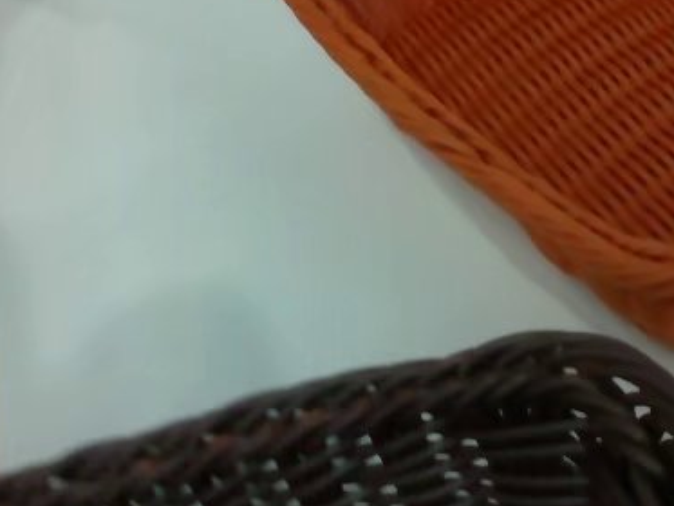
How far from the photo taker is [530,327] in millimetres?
394

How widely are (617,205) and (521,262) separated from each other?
42 millimetres

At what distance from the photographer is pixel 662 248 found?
28.9cm

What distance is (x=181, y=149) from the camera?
1.653ft

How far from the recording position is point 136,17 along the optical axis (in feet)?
1.894

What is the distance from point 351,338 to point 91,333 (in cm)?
10.8

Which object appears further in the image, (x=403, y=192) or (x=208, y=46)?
(x=208, y=46)

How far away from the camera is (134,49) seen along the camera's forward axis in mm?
559

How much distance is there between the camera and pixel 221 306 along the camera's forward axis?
438mm

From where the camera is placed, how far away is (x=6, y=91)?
562 millimetres

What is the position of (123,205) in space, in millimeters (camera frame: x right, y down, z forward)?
(-93, -21, 490)

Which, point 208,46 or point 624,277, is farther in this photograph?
point 208,46

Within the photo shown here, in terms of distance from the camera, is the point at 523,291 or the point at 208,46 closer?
the point at 523,291

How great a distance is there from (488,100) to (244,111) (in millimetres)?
118

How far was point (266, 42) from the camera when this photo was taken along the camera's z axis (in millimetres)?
539

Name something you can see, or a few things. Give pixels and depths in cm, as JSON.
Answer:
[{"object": "orange basket", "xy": [651, 65], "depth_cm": 44.4}]

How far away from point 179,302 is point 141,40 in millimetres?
176

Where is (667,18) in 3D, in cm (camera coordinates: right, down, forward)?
(14.1, -10.0, 46.1)
